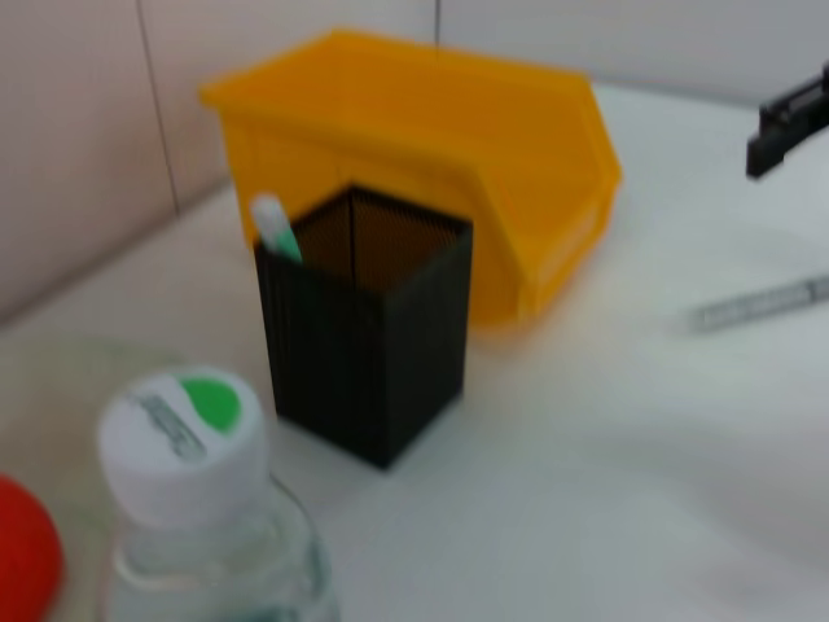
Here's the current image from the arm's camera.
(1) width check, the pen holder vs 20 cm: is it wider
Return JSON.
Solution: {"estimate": false}
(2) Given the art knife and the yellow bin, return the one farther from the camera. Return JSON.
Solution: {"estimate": "art knife"}
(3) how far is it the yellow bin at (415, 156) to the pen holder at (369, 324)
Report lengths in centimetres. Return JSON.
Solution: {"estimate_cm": 11.5}
